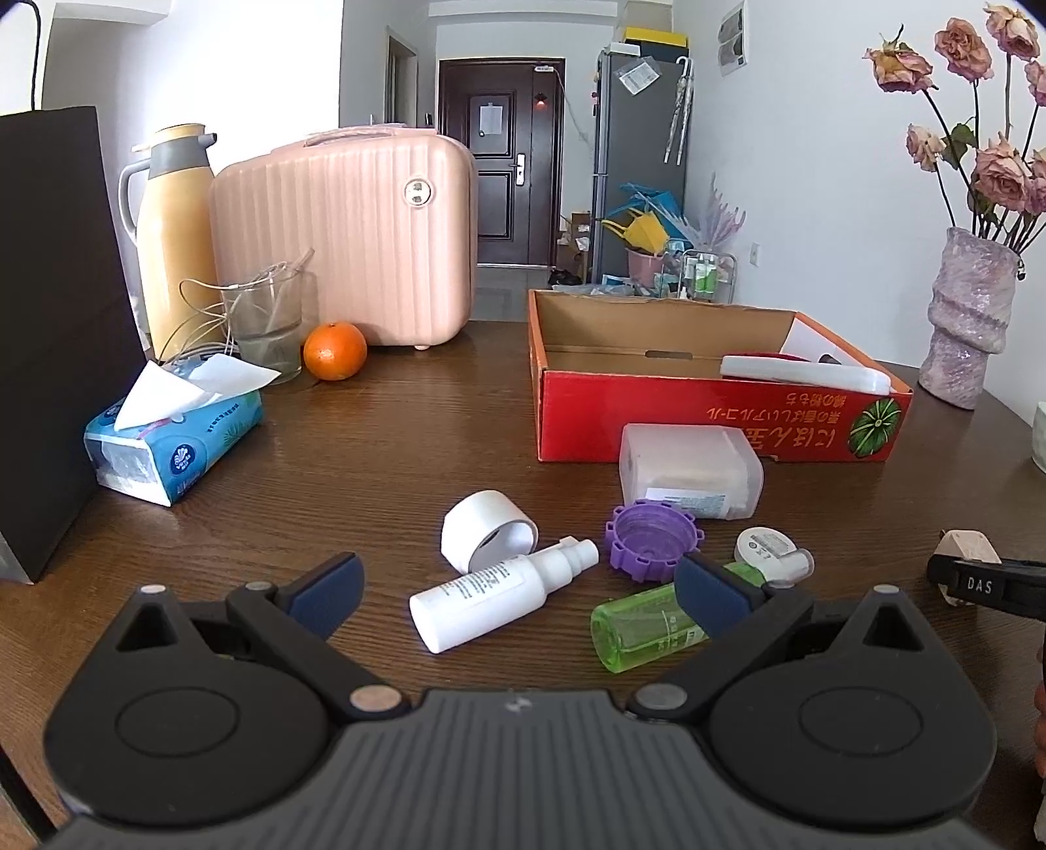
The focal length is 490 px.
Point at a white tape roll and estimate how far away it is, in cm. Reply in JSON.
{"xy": [484, 529], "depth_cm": 22.5}
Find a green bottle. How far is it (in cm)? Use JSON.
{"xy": [644, 627], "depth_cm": 18.9}
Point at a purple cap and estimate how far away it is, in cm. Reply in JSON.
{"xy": [648, 535], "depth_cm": 25.3}
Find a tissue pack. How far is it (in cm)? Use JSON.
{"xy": [154, 461], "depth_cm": 25.9}
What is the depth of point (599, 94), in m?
2.41
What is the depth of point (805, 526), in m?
0.28
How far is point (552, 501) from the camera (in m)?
0.31
